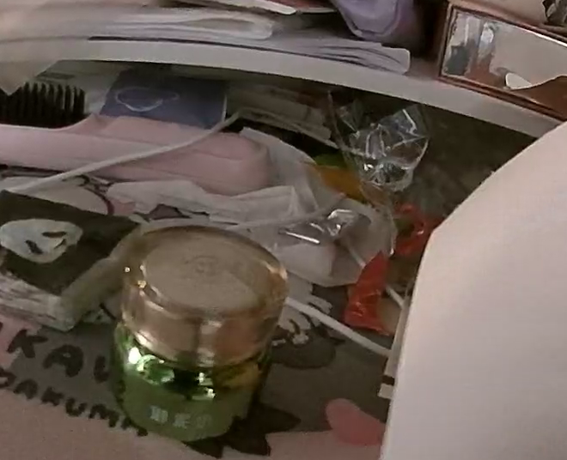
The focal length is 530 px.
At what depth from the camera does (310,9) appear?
1.016ft

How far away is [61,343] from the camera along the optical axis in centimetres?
16.5

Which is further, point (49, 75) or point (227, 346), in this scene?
point (49, 75)

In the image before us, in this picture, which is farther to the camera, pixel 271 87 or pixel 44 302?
pixel 271 87

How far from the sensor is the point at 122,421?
0.470 feet

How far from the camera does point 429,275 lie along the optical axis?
0.086m

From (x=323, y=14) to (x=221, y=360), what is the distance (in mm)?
287

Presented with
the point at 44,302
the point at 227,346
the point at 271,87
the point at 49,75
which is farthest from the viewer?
the point at 271,87

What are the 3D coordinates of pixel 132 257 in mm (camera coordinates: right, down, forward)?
(-40, 6, 138)

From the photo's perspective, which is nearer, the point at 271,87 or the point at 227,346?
the point at 227,346

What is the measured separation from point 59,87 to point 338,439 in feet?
0.769

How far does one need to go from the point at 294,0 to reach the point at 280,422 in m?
0.265

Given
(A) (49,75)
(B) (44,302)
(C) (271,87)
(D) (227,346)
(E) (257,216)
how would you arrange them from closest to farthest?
1. (D) (227,346)
2. (B) (44,302)
3. (E) (257,216)
4. (A) (49,75)
5. (C) (271,87)

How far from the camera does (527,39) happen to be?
10.39 inches

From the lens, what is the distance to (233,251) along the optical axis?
0.485ft

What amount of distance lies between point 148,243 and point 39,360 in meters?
0.058

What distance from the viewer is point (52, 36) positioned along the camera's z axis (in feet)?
0.938

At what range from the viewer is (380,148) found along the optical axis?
0.956 ft

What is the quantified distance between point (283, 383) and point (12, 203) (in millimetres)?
135

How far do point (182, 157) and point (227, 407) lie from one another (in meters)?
0.158

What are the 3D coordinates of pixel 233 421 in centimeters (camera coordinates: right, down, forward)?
(-1.6, 5.8, 15.1)

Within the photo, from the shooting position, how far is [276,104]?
0.361 meters

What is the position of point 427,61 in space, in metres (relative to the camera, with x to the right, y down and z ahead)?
(0.084, -0.107, 0.304)
